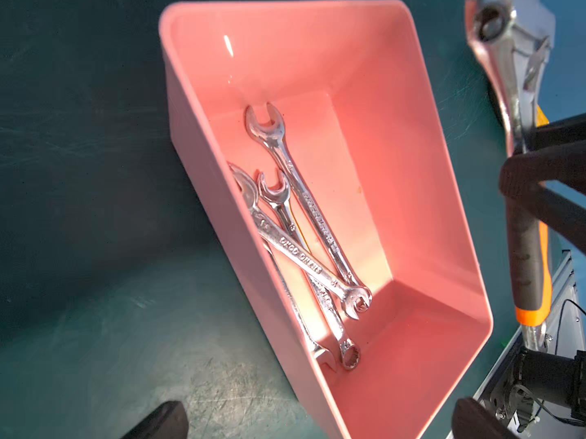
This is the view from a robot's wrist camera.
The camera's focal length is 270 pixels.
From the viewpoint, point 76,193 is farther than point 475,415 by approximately 8.7 cm.
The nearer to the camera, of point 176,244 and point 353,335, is point 176,244.
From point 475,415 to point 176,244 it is 16.6 cm.
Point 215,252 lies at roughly 18.7 cm from the camera.
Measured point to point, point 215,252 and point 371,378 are 15.6 cm apart.
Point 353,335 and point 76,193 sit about 21.3 cm from each other.
